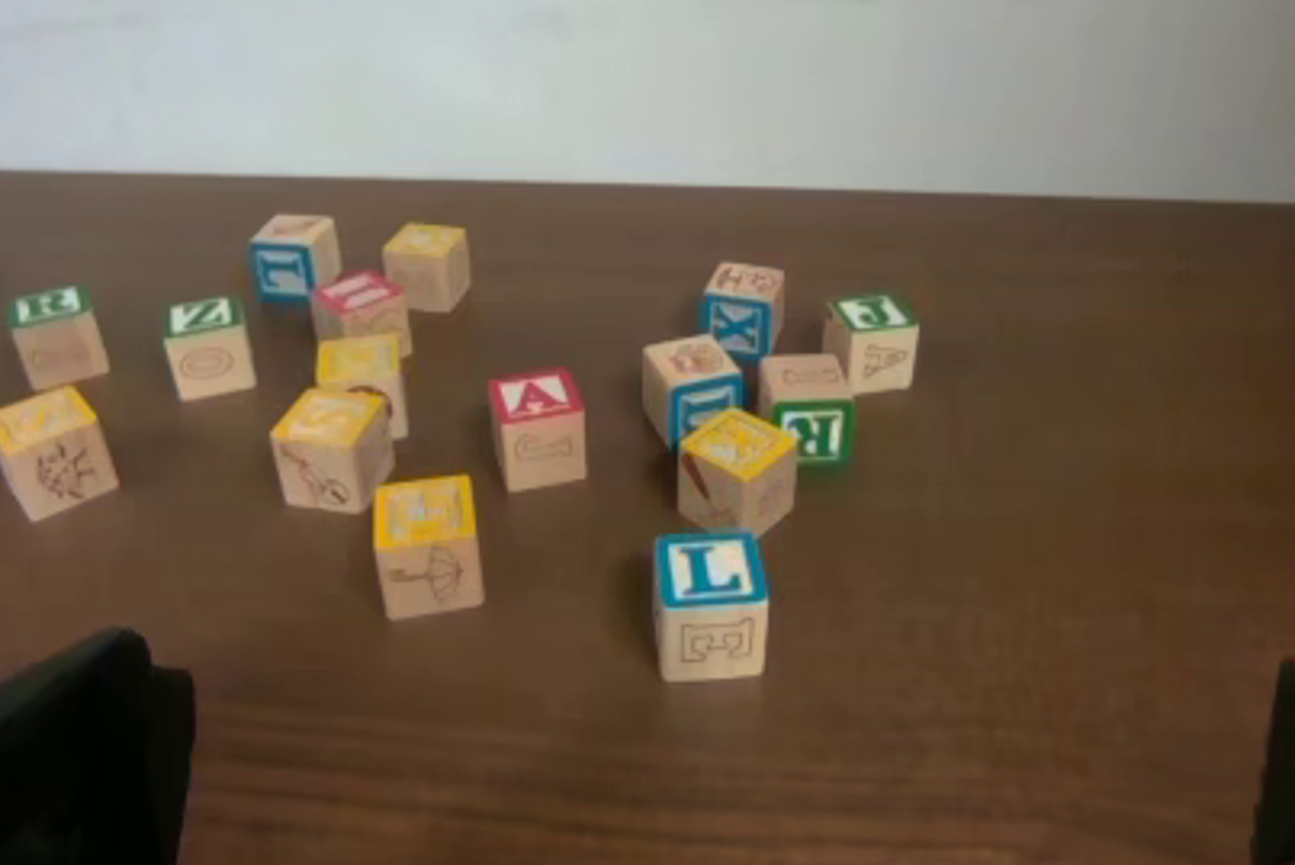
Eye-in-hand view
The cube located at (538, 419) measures 31 millimeters across.
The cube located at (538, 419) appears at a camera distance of 370 millimeters.
